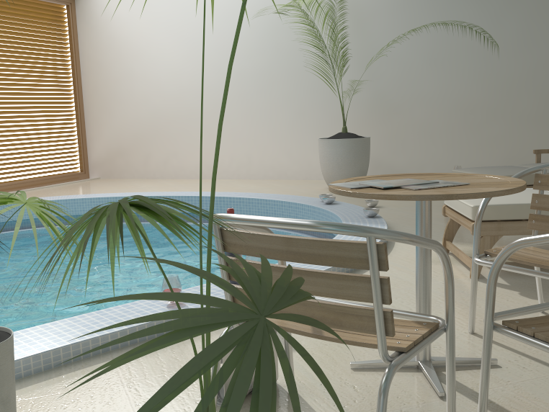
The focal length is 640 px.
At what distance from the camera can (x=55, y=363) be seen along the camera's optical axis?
2.58 meters

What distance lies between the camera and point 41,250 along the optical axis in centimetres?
627

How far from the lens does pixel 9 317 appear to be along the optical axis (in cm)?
413

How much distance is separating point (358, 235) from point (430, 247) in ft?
0.92

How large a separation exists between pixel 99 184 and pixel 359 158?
4.32m

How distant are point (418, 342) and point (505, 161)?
7126 mm

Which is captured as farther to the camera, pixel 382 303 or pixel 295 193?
pixel 295 193

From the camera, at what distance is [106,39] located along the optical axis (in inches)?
410

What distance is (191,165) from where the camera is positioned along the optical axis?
10159mm

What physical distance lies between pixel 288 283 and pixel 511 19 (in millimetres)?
8045

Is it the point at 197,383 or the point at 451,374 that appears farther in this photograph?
the point at 197,383

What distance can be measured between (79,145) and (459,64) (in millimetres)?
6251

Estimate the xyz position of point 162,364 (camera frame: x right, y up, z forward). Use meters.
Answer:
(-0.46, -0.65, 2.58)

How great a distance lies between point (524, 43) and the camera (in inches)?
317

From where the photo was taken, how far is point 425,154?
8716 mm

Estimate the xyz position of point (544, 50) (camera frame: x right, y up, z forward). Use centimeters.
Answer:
(329, 191, 798)

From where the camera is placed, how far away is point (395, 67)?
8703mm

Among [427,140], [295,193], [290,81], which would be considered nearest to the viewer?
[295,193]

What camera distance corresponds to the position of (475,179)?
2428 mm

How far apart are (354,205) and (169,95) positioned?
494cm

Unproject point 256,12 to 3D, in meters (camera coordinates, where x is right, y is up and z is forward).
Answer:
(-0.27, 2.81, 9.36)

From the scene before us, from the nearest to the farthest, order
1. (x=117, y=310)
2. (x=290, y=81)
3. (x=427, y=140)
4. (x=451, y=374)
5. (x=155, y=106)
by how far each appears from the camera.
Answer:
(x=451, y=374)
(x=117, y=310)
(x=427, y=140)
(x=290, y=81)
(x=155, y=106)

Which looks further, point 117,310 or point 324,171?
point 324,171
